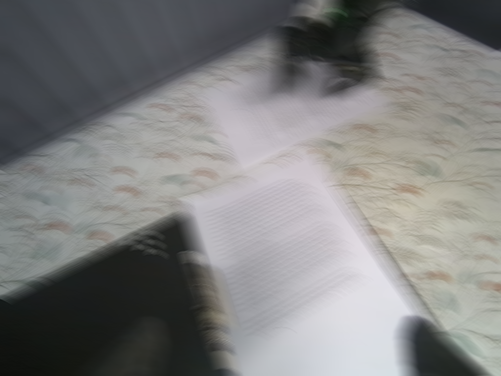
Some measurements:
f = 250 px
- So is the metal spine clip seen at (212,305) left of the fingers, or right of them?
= left
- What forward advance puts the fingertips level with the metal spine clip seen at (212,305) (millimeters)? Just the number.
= 145
